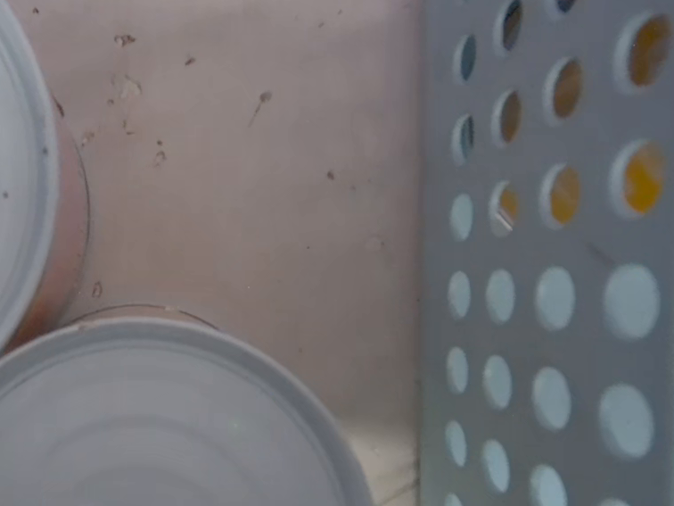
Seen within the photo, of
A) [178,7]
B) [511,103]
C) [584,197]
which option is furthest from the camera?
[178,7]

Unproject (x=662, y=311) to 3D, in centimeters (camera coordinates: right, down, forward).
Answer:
(3.5, 0.7, 8.5)

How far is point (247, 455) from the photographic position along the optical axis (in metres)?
0.089

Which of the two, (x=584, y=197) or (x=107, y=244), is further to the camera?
(x=107, y=244)

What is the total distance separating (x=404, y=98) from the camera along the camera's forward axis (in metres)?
0.162

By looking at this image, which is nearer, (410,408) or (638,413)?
(638,413)

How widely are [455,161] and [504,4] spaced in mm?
28

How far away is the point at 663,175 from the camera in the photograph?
8.7cm

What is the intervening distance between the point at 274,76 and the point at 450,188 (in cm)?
4.7

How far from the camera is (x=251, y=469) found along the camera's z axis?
0.294 ft

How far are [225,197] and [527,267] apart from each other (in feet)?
0.220

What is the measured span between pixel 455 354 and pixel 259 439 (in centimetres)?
6.0

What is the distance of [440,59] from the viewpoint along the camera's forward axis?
153 mm

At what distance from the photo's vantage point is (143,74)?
14.3 cm

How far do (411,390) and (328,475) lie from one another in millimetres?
69

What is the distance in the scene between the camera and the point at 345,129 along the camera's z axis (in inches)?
6.20

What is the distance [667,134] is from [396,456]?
9.5 centimetres

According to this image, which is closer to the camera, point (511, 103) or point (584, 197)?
point (584, 197)

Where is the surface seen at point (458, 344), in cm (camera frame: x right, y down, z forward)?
(2.3, 1.8, 13.8)

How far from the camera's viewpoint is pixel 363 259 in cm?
15.7

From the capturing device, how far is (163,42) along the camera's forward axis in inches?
5.72

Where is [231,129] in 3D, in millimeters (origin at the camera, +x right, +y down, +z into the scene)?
(-26, -28, 149)

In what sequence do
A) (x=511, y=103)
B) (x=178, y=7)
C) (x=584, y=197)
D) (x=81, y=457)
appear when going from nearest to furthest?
(x=81, y=457), (x=584, y=197), (x=511, y=103), (x=178, y=7)
